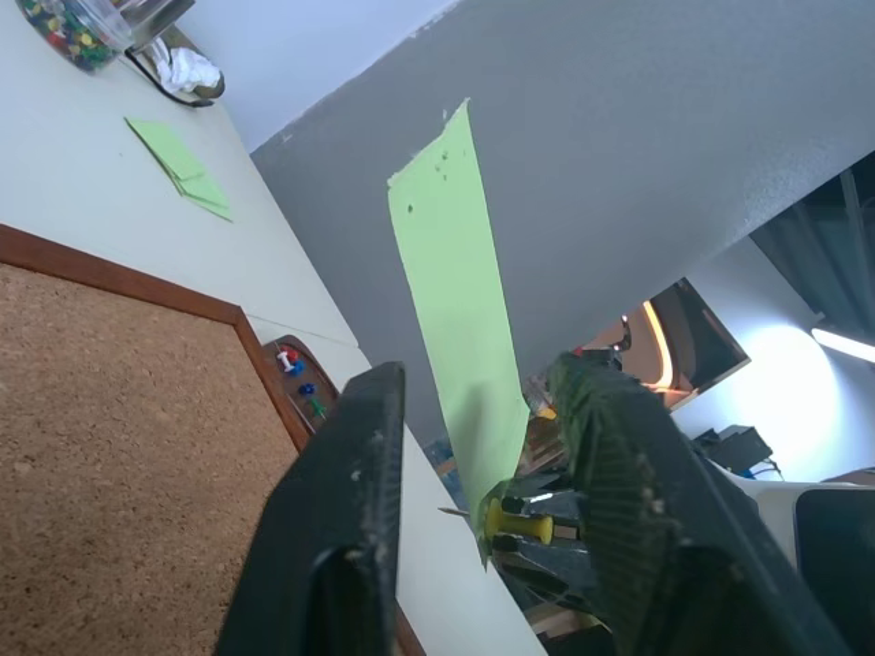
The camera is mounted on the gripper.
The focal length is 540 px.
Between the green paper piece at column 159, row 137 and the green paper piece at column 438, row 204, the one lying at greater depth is the green paper piece at column 159, row 137.
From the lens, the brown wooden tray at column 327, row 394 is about 15.8 in away.
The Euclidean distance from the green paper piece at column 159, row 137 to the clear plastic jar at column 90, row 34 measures 3.3 in.
